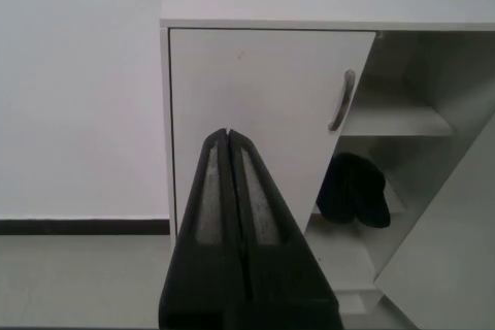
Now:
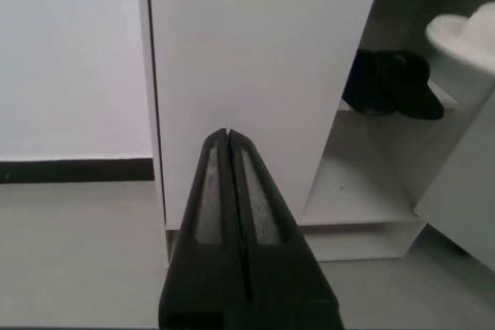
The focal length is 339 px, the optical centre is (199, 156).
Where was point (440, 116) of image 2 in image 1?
[388, 224]
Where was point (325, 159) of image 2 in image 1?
[308, 230]
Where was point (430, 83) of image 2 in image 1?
[385, 190]
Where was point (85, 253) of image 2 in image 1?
[114, 300]
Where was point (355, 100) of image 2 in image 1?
[325, 210]
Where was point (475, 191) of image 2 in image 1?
[414, 279]
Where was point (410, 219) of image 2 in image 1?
[372, 289]
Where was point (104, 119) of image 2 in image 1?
[131, 191]
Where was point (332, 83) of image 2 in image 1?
[303, 215]
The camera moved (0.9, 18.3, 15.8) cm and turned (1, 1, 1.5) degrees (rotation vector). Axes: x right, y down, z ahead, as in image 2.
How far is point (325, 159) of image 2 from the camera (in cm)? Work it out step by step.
Same point in image 1: (308, 230)
Lens distortion: small
With the camera's turn undone = (308, 230) rotated by (-1, -1, -1.5) degrees = (304, 233)
Parallax in y = 233 − 159 = 74 px
Pixels from centre = 233 − 156 = 77 px
Depth = (focal length × move down − pixels from centre × move ahead) / parallax = (339 × 18.3 − 77 × 15.8) / 74 = (6203.7 − 1216.6) / 74 = 4987.1 / 74 = 67.4 cm
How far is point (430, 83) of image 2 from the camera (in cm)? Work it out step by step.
Same point in image 1: (385, 190)
Lens distortion: small
With the camera's turn undone = (385, 190) rotated by (-1, -1, -1.5) degrees = (379, 191)
Parallax in y = 191 − 83 = 108 px
Pixels from centre = 191 − 156 = 35 px
Depth = (focal length × move down − pixels from centre × move ahead) / parallax = (339 × 18.3 − 35 × 15.8) / 108 = (6203.7 − 553) / 108 = 5650.7 / 108 = 52.3 cm
